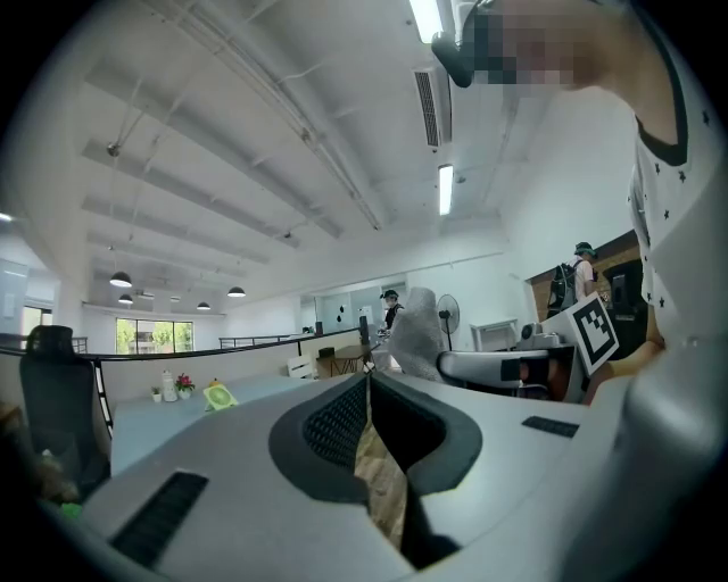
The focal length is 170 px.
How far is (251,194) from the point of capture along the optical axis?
2712mm

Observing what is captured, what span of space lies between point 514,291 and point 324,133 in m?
4.311

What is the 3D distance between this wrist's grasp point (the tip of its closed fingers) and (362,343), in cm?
366.9

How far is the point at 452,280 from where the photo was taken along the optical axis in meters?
3.478

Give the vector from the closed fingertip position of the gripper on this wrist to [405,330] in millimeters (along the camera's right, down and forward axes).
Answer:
(31, -14, 50)

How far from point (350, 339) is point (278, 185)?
10.307 feet

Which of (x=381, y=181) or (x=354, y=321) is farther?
(x=354, y=321)

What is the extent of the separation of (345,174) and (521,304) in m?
4.142

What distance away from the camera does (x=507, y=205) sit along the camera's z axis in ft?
8.900

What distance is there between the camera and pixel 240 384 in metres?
1.012

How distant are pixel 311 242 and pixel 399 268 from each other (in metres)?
2.869

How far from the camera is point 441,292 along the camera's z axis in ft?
11.577

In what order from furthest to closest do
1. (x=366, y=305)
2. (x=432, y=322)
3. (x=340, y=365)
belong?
(x=366, y=305), (x=340, y=365), (x=432, y=322)

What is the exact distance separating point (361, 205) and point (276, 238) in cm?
263.1

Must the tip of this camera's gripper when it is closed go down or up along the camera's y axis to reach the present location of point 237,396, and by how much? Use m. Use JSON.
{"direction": "down", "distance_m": 0.596}

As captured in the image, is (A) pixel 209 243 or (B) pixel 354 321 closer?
(A) pixel 209 243

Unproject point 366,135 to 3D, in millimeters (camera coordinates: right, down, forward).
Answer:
(21, -2124, 1909)

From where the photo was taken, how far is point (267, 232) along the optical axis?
397.4 cm

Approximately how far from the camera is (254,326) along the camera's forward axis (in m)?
5.286

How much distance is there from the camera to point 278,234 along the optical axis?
405.0 cm

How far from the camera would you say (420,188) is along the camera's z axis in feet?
9.837

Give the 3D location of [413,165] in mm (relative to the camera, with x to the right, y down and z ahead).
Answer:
(805, -2071, 2453)

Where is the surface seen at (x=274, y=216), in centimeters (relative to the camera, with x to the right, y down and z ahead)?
(-210.1, -168.5, 354.5)

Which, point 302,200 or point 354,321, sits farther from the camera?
point 354,321

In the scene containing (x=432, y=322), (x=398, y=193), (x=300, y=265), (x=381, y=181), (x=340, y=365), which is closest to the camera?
(x=432, y=322)

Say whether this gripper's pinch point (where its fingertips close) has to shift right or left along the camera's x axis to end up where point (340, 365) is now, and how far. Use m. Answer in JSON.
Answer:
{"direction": "left", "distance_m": 0.341}

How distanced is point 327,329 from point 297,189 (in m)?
4.910
